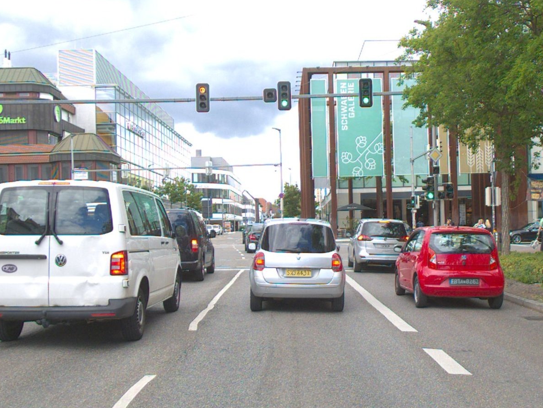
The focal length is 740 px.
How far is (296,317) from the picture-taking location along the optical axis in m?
12.1

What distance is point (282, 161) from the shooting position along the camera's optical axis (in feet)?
193

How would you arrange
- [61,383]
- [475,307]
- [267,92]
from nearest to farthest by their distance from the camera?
[61,383]
[475,307]
[267,92]

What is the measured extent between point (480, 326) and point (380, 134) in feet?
157

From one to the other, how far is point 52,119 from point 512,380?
71256 mm

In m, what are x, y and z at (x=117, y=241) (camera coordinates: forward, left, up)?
(9.00, 1.83, -0.42)

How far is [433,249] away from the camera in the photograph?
13237 millimetres

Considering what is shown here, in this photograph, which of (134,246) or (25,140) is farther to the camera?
(25,140)

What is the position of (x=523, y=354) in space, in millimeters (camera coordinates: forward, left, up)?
(8388, -2917, -1665)

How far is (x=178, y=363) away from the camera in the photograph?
7.92 metres

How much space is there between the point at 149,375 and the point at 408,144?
52251mm

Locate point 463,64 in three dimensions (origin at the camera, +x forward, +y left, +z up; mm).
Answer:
(17958, -4702, 3251)

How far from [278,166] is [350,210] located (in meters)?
16.4

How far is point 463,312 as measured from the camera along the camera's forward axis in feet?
40.8

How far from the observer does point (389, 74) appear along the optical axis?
5828 cm

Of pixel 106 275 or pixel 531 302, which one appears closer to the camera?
pixel 106 275

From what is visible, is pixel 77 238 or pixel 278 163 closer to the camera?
pixel 77 238

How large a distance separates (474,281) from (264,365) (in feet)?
20.6

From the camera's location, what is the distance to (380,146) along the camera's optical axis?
5805cm

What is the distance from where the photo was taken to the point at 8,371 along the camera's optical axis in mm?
7843

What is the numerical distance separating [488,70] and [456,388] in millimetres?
11579

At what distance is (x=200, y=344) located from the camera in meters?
9.20

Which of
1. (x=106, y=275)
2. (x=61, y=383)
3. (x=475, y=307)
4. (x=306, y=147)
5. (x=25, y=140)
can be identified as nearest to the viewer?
(x=61, y=383)
